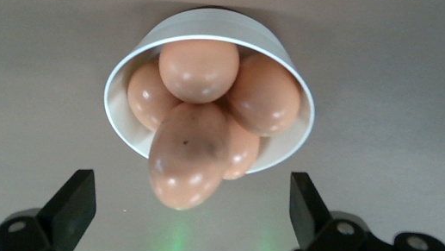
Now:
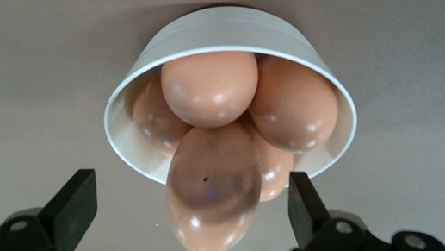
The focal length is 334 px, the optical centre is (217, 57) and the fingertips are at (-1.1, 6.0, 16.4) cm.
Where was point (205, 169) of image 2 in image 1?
[185, 135]
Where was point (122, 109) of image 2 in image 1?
[120, 83]
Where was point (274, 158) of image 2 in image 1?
[242, 141]
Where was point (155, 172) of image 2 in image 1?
[139, 144]
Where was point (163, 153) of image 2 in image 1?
[150, 127]
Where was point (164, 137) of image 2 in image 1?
[153, 112]
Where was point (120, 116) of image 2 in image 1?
[117, 90]
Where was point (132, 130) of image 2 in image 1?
[126, 105]
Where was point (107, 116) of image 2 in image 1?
[107, 86]
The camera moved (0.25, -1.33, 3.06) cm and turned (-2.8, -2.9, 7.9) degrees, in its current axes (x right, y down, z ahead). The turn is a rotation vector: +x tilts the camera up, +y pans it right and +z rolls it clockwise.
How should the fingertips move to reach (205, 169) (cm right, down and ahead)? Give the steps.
Same point in image 1: (185, 135)
Lens distortion: small
Without the rotation = (185, 135) rotated by (2.8, 2.9, -7.9) degrees = (212, 120)
Disparity in y = 120 - 169 = -49 px
Pixels from centre = 120 - 57 = 63 px
Depth = (focal length · move down - pixels from centre · move ahead) / disparity = (334 · (-1.33) - 63 · 3.06) / (-49) = (-444.22 - 192.78) / (-49) = -637 / (-49) = 13.0 cm
Right of the camera = (x - centre x) · depth / focal length = (205 - 217) · 13.0 / 334 = -0.5 cm
Down from the camera = (y - centre y) · depth / focal length = (169 - 57) · 13.0 / 334 = 4.4 cm
From the fingertips = (right, down, depth) - fingertips = (-0.5, 4.4, 13.0) - (-1.1, 6.0, 16.4) = (0.6, -1.6, -3.4) cm
Between the fingers? no
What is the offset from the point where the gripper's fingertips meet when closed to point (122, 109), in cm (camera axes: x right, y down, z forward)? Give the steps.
Same point in image 1: (120, 83)
Lens distortion: small
Without the rotation = (120, 83) rotated by (2.8, 2.9, -7.9) degrees = (142, 78)
Disparity in y = 78 - 109 = -31 px
Pixels from centre = 78 - 57 = 21 px
Depth = (focal length · move down - pixels from centre · move ahead) / disparity = (334 · (-1.33) - 21 · 3.06) / (-31) = (-444.22 - 64.26) / (-31) = -508.48 / (-31) = 16.4 cm
Right of the camera = (x - centre x) · depth / focal length = (122 - 217) · 16.4 / 334 = -4.7 cm
Down from the camera = (y - centre y) · depth / focal length = (109 - 57) · 16.4 / 334 = 2.6 cm
From the fingertips = (right, down, depth) - fingertips = (-4.7, 2.6, 16.4) - (-1.1, 6.0, 16.4) = (-3.6, -3.4, 0.0) cm
Between the fingers? no
